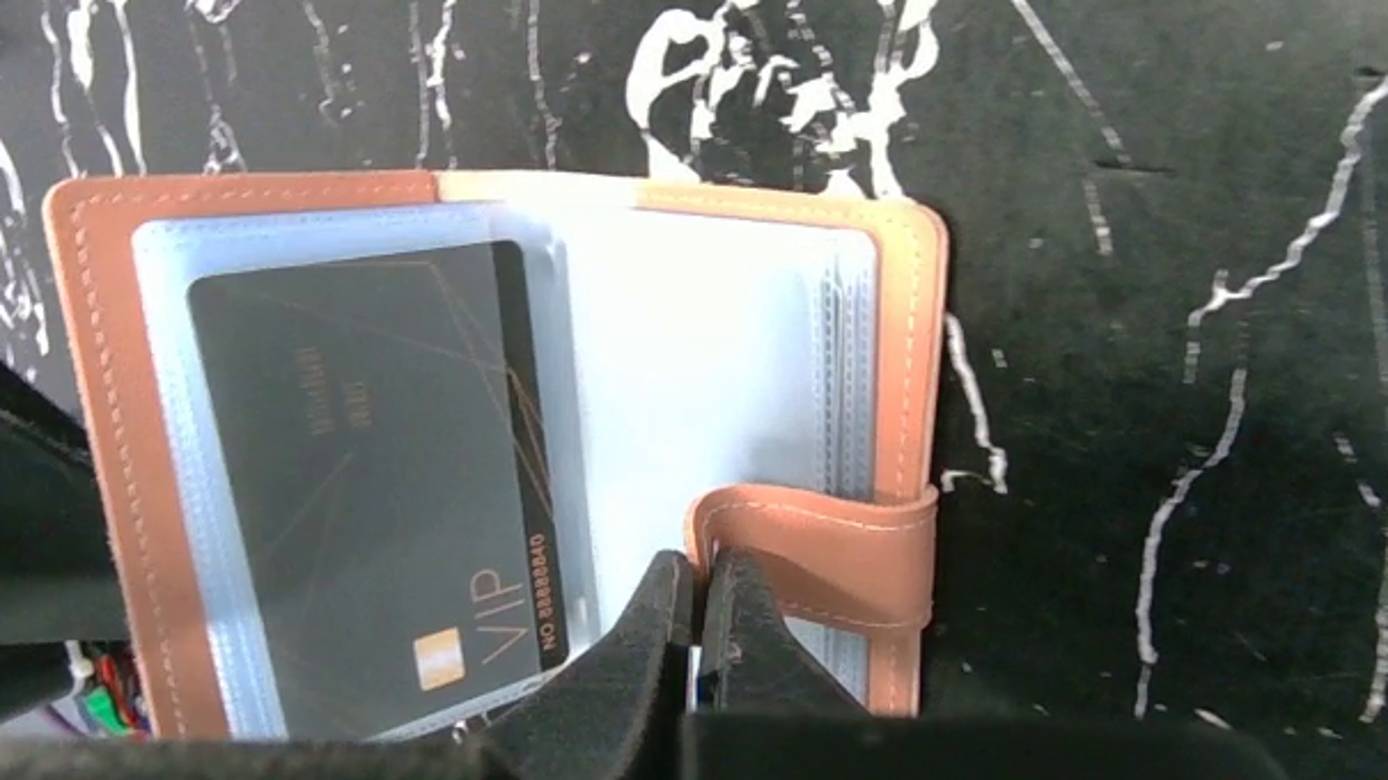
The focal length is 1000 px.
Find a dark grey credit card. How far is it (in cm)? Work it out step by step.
Location: (368, 352)
Edge pixels: (238, 514), (547, 470)
Size in the image = √((547 − 238)² + (514 − 470)²) = 312 px
Real size ≈ 5.2 cm
Depth = focal length × real size / size in the image = 1000 × 5.2 / 312 = 16.7 cm
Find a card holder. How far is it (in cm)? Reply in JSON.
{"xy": [666, 255], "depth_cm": 16.2}
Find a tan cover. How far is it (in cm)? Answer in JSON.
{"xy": [847, 549], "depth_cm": 14.9}
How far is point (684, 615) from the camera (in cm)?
11.7
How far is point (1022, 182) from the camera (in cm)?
13.1
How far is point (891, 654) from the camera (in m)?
0.16
